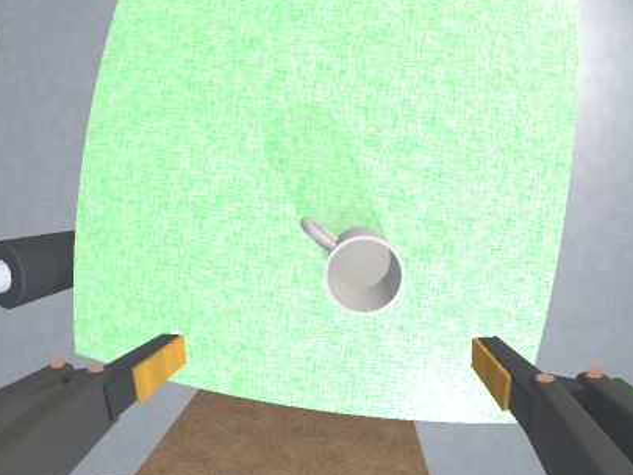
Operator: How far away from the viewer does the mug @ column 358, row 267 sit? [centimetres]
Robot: I'd say 41.9cm.
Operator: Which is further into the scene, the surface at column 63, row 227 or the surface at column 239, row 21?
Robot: The more distant is the surface at column 63, row 227.
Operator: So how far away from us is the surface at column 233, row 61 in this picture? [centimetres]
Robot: I'd estimate 41.3cm.
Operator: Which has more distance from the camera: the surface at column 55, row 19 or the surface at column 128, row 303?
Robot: The surface at column 55, row 19 sits farther back.
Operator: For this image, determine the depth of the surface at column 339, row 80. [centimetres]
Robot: About 40.6cm.
